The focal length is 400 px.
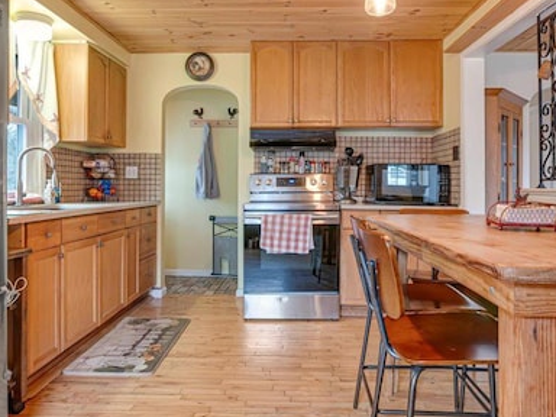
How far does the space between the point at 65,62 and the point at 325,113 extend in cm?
209

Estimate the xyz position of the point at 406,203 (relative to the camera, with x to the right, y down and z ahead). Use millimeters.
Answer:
(1057, -52, 3250)

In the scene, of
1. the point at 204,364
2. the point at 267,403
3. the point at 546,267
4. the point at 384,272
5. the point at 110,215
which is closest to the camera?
the point at 546,267

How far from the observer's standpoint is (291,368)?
7.65 ft

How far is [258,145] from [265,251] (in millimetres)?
1004

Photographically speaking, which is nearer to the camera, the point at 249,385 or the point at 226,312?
the point at 249,385

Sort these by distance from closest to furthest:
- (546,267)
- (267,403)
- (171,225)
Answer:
1. (546,267)
2. (267,403)
3. (171,225)

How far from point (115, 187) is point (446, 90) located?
3.12 m

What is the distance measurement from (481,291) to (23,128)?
3075 mm

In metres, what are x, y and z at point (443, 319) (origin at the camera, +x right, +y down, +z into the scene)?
(0.59, 0.39, 1.44)

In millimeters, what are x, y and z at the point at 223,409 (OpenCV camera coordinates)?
(-251, 925, 1928)

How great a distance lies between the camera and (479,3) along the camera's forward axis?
8.48ft

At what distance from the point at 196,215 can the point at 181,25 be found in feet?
7.38

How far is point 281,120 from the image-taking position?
3.35 meters

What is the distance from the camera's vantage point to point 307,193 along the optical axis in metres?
3.37

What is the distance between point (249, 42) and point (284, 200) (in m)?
1.41

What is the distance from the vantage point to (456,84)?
3290 millimetres

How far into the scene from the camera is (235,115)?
4.50 metres

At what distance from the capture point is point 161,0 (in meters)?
2.58

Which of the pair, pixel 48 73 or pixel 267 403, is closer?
pixel 267 403

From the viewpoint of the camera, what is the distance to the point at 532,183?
3834mm

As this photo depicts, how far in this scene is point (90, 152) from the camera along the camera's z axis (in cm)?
364
